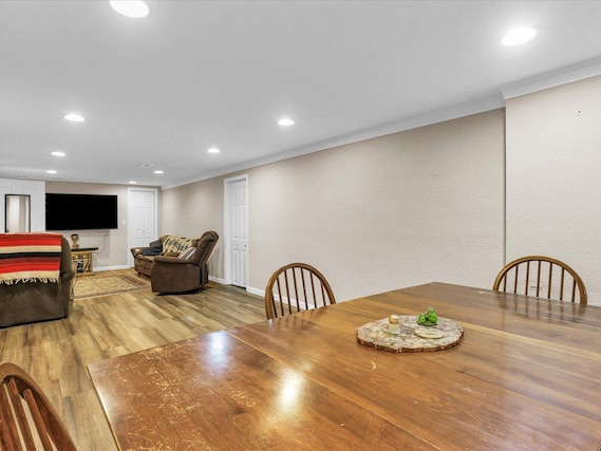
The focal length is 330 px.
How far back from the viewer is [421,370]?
37.6 inches

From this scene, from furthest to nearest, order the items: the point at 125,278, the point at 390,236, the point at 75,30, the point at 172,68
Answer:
the point at 125,278 > the point at 390,236 > the point at 172,68 > the point at 75,30

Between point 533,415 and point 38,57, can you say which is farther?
point 38,57

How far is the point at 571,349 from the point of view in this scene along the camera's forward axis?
109cm

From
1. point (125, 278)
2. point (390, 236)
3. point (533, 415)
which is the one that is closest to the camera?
point (533, 415)

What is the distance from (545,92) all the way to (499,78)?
1.11 feet

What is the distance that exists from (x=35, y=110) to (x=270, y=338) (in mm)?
3130

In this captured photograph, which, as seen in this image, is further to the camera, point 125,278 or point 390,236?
point 125,278

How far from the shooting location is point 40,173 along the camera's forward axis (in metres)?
6.59

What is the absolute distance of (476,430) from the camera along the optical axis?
68cm

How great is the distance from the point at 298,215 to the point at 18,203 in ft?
20.5

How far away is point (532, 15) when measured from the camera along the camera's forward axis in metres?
1.66

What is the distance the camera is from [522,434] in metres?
0.67

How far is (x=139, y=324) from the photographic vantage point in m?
3.87

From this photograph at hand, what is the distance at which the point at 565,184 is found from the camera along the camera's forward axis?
2282 mm

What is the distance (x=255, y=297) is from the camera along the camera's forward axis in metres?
5.29

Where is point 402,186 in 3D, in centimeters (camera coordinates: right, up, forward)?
(103, 39, 338)

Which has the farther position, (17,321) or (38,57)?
(17,321)

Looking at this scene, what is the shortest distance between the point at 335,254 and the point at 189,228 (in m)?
4.47

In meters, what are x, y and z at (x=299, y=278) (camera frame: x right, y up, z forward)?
(-0.02, -0.71, 4.45)

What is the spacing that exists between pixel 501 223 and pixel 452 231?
404 mm

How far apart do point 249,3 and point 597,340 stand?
194 centimetres

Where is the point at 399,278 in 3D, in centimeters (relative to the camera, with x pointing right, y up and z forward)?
(100, -53, 339)
